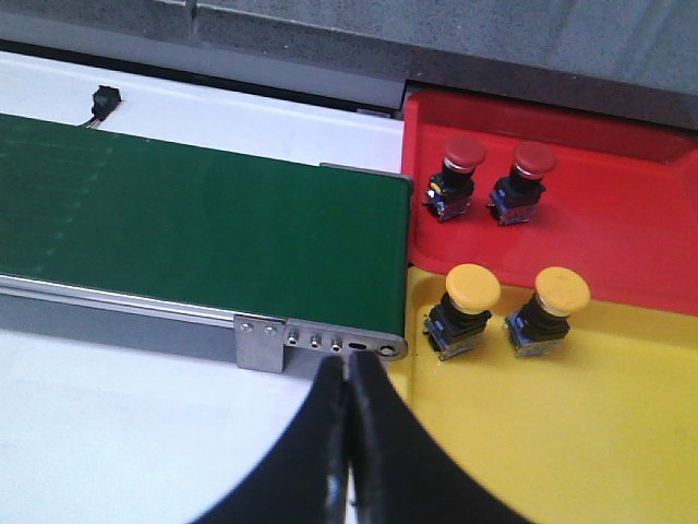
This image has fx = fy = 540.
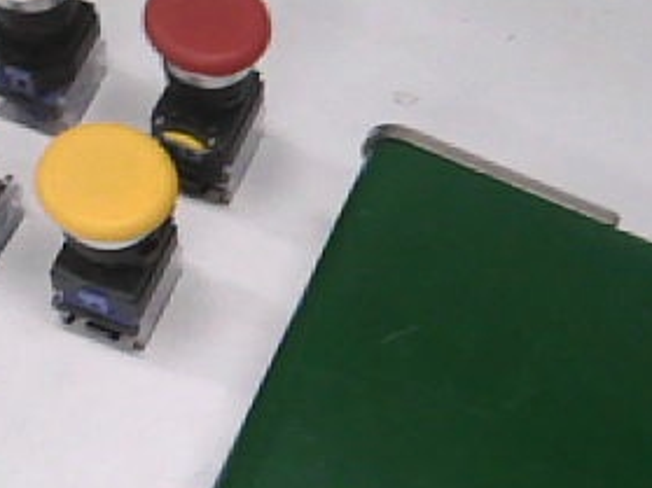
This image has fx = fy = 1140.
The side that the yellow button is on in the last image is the left.
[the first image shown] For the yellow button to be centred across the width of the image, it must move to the left.
